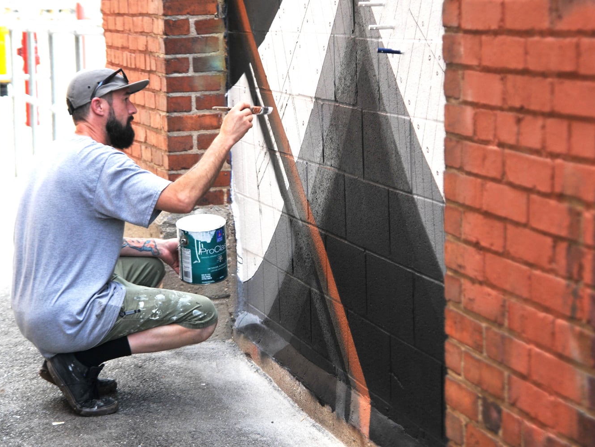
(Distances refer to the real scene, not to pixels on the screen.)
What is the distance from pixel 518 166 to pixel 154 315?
2296 mm

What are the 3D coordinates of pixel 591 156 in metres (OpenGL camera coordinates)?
(0.64, 0.14, -1.80)

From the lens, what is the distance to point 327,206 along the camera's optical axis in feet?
12.2

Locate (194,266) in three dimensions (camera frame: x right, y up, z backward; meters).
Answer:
(-0.47, -0.20, -3.85)

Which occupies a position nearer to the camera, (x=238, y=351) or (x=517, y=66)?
(x=517, y=66)

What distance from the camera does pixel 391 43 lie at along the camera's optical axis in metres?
3.07

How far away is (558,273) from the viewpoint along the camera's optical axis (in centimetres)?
194

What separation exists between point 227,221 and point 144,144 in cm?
79

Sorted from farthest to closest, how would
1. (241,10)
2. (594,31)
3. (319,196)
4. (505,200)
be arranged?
(241,10) > (319,196) > (505,200) > (594,31)

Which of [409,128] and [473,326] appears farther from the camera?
[409,128]

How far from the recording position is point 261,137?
4.34 m

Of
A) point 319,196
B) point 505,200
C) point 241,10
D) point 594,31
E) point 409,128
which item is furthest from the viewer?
point 241,10

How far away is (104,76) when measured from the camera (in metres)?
3.90

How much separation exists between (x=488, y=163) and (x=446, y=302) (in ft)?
1.91

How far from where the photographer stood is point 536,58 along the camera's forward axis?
192 centimetres

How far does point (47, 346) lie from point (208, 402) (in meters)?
0.82

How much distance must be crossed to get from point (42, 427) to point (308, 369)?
126 cm

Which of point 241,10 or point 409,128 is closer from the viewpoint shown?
point 409,128

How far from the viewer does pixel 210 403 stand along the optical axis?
407cm

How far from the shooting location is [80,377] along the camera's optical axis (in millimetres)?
3887

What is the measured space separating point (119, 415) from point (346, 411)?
42.8 inches

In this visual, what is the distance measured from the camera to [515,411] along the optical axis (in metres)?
2.16

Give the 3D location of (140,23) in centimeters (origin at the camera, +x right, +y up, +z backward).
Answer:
(-93, 117, -493)
